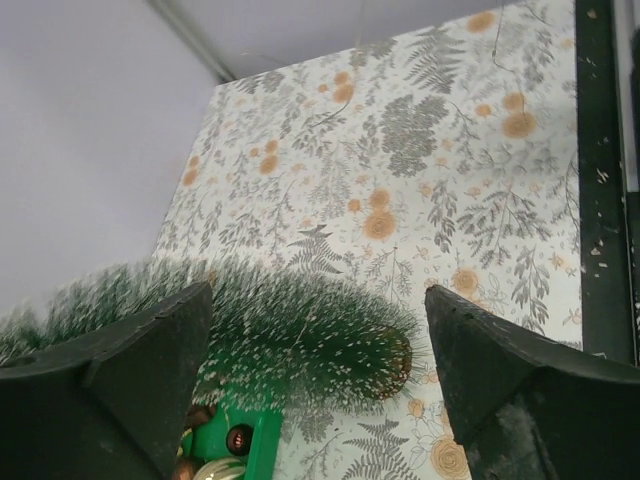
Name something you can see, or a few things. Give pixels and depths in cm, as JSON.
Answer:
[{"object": "dark brown bauble", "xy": [238, 438], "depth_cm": 47.6}]

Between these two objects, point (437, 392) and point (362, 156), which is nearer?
point (437, 392)

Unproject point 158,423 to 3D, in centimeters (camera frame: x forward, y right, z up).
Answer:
(10.4, -4.4, -4.9)

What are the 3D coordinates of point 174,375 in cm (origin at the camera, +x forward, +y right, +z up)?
(11.5, -4.3, -3.9)

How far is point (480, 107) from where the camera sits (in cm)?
54.1

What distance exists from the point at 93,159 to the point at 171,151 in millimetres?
169

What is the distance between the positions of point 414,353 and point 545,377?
397 millimetres

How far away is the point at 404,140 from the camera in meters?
0.581

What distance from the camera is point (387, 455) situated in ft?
1.374

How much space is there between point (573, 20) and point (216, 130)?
64.5 cm

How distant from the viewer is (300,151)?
677mm

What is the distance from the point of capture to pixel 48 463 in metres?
0.066

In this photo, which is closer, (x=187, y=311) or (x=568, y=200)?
(x=187, y=311)

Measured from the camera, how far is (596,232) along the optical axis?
418 millimetres

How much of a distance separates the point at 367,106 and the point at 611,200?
37.4cm

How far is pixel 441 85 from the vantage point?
58.9cm

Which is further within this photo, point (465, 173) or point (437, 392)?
point (465, 173)

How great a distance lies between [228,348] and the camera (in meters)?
0.253
